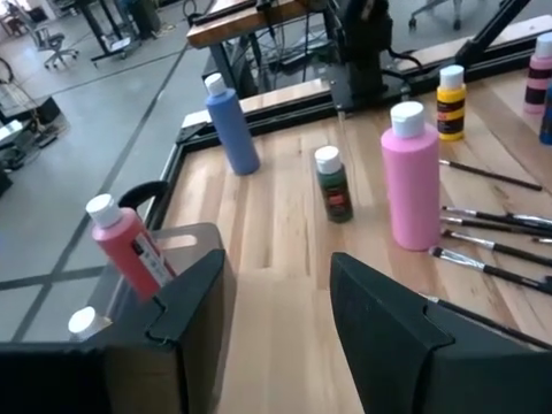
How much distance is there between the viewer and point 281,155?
645 millimetres

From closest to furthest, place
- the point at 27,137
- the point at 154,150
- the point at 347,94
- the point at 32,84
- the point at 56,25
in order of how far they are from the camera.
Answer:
1. the point at 347,94
2. the point at 154,150
3. the point at 27,137
4. the point at 32,84
5. the point at 56,25

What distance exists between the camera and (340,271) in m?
0.097

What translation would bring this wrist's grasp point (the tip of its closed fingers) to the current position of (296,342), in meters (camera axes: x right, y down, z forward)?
(0.018, 0.117, 0.268)

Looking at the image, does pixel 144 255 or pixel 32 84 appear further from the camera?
pixel 32 84

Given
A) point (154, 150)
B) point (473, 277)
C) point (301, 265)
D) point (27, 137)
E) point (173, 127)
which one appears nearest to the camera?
point (473, 277)

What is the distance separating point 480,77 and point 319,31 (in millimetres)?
2555

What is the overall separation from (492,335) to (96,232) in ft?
1.249

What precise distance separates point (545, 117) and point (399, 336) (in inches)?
20.69

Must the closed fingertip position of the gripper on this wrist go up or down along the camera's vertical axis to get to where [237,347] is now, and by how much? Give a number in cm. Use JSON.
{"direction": "down", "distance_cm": 12.9}

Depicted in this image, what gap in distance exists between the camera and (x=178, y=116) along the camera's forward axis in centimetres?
315.6

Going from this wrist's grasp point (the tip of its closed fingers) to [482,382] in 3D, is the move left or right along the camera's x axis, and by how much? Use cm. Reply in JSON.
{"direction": "right", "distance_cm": 2.5}

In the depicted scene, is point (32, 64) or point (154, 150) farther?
point (32, 64)

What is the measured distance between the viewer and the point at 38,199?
2764mm

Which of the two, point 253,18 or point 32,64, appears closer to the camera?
point 253,18

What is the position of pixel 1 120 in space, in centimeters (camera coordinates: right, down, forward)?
(-288.6, -91.5, 367.1)

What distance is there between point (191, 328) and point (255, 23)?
1.668 meters

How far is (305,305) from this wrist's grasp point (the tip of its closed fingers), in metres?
0.311

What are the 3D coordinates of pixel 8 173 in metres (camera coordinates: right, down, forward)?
(-2.551, -0.324, 3.334)

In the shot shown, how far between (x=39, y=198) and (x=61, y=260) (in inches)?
39.02

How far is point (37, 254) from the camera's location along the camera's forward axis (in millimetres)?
2181

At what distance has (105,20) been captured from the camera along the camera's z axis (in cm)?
569.5

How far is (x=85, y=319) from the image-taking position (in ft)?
0.805

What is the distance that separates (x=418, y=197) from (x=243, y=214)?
0.856ft

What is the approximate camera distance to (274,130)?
2.356 ft

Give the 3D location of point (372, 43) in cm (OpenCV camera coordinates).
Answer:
(15.1, -26.0, 60.5)

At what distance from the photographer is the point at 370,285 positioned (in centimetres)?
8.4
